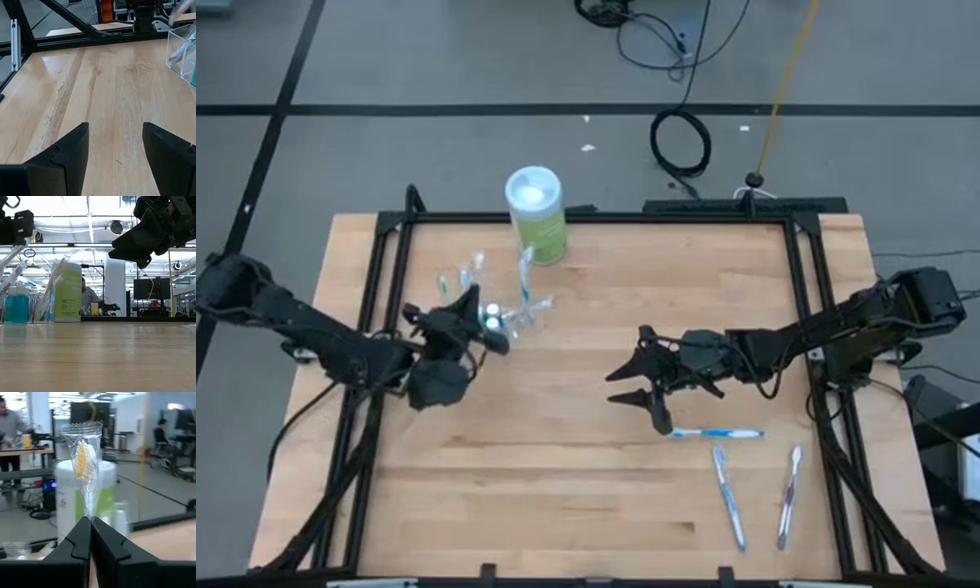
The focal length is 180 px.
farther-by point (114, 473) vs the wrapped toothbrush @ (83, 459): 0.2 m
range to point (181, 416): 4.3 m
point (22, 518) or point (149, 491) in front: point (22, 518)
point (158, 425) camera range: 5.1 m
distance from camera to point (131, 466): 5.4 m
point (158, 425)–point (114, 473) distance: 5.4 m
